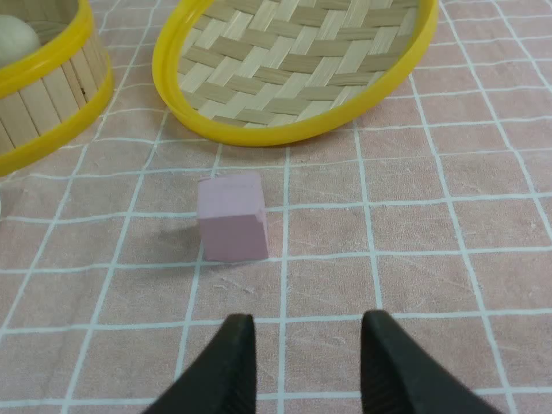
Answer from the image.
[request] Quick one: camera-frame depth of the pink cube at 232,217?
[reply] Approx. 0.266 m
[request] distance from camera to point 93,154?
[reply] Approx. 0.381 m
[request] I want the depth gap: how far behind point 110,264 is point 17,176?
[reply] Approx. 0.071 m
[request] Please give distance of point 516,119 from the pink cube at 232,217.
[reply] Approx. 0.223 m
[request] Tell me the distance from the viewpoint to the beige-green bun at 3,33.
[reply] Approx. 0.398 m
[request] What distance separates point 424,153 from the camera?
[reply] Approx. 0.344 m
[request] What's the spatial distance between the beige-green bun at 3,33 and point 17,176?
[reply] Approx. 0.114 m
